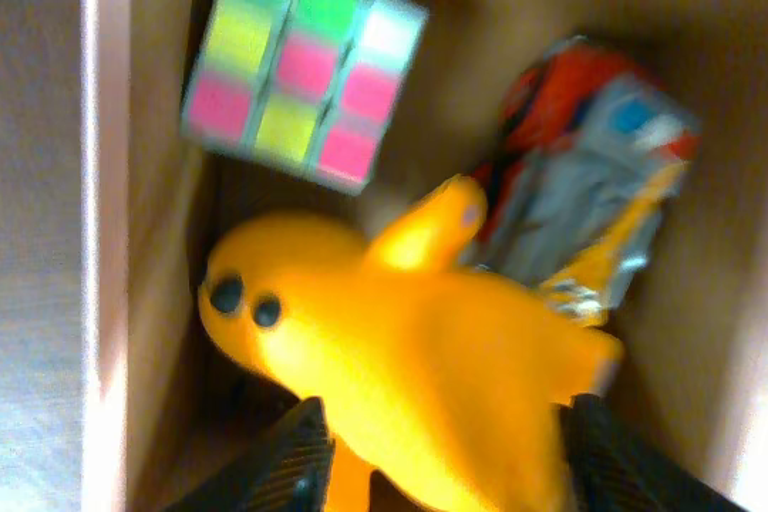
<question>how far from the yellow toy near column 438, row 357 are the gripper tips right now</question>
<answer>0.03 metres.</answer>
